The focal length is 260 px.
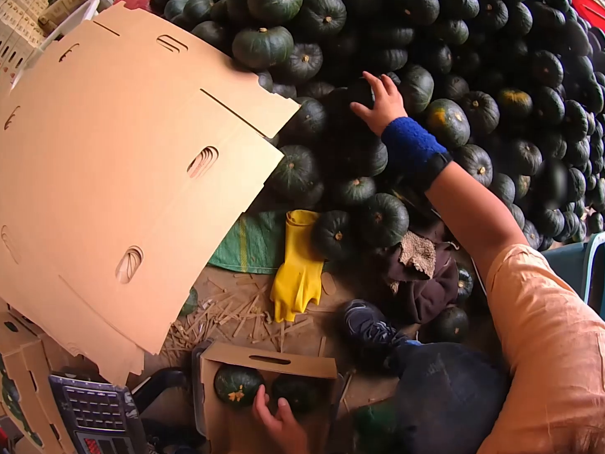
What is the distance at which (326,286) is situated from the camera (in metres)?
0.564

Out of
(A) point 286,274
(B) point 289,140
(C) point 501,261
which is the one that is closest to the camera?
(C) point 501,261

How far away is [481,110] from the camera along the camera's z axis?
38.6 cm

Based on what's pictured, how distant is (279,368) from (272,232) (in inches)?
11.56

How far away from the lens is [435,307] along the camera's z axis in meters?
0.475

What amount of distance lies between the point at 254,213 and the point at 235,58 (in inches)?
13.27

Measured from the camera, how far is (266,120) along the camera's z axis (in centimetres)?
35.6

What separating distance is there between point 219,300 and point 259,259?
14.0 cm

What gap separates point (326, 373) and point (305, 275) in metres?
0.214

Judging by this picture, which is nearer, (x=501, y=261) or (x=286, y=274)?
(x=501, y=261)

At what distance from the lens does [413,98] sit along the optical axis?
1.299 feet

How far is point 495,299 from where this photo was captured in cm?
21.2

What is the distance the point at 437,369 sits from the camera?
7.65 inches

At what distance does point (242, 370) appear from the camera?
412 mm

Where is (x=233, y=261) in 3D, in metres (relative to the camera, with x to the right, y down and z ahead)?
(-0.159, 0.078, 0.569)

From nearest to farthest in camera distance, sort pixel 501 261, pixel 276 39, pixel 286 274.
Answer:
pixel 501 261 → pixel 276 39 → pixel 286 274

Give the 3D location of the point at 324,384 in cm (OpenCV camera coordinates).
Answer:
(3.7, 29.5, 40.9)

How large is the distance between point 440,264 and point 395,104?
329mm

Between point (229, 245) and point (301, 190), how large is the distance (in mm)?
228

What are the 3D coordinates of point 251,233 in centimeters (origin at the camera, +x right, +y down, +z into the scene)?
(-11.5, 1.5, 57.4)

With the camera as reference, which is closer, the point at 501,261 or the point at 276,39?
the point at 501,261

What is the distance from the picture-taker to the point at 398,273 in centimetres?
47.5
